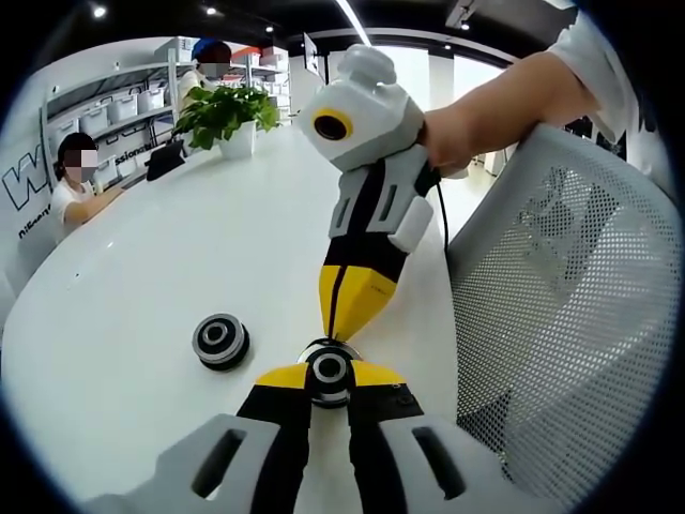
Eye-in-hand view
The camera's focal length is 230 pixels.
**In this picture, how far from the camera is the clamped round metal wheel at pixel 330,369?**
12.4 cm

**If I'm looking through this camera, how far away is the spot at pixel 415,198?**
12.1 cm

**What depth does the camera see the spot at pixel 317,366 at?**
12.2 cm

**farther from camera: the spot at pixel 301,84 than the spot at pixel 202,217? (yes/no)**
yes

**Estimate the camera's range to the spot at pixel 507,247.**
17.4 cm

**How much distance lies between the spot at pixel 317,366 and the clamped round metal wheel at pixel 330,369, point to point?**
0.8 cm

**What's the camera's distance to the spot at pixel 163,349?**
14.0 cm

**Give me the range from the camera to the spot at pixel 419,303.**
18.3 cm

